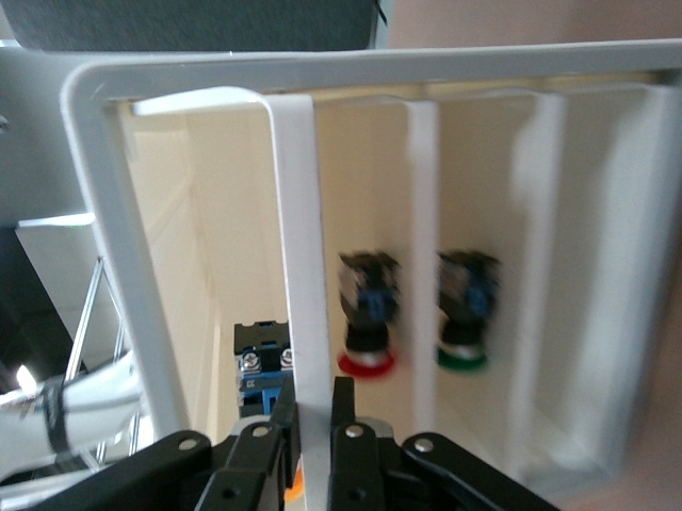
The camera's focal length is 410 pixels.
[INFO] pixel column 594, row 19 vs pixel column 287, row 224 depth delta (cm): 15.0
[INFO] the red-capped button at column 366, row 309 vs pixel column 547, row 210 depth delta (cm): 3.5
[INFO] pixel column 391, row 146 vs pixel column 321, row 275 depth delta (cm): 8.0
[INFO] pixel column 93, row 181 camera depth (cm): 14.6
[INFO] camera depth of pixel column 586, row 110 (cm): 24.7
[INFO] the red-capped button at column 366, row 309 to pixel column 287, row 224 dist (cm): 13.3
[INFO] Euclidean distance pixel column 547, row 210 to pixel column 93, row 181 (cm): 20.4
